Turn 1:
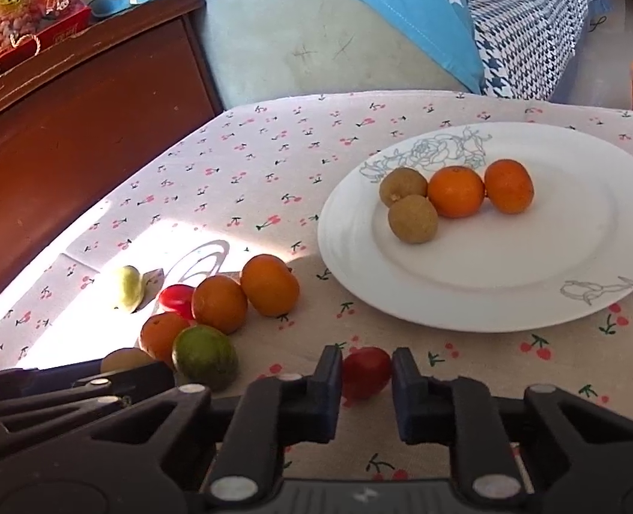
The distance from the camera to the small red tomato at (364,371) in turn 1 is 5.6 inches.
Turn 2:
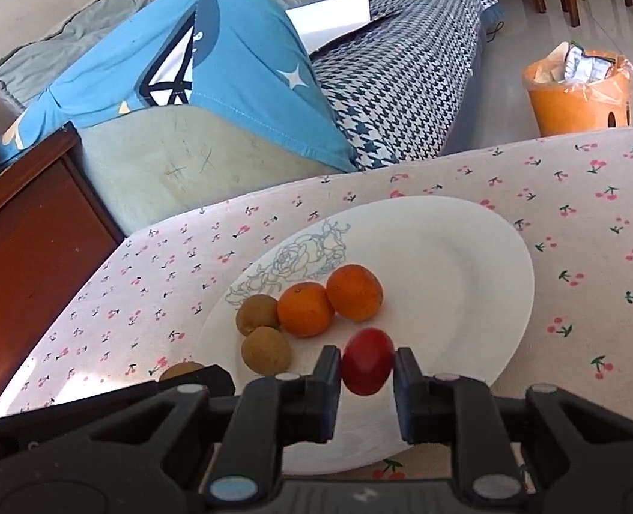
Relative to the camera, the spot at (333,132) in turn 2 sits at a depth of 16.1 inches.
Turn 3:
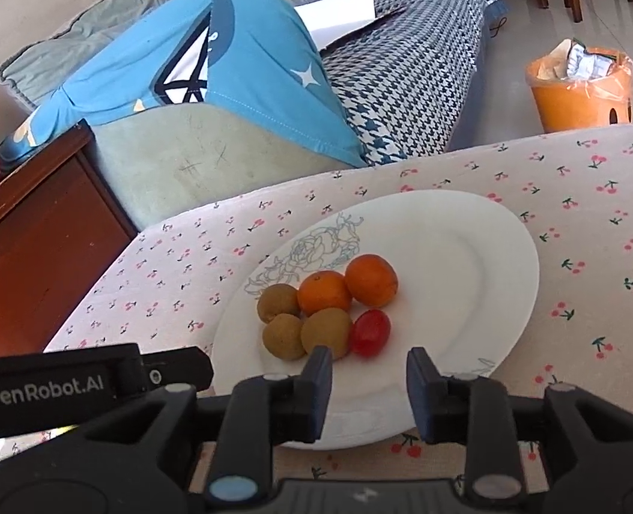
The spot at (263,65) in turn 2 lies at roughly 14.4 inches from the camera.
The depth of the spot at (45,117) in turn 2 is 19.3 inches.
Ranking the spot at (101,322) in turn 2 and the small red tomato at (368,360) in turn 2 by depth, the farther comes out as the spot at (101,322) in turn 2.
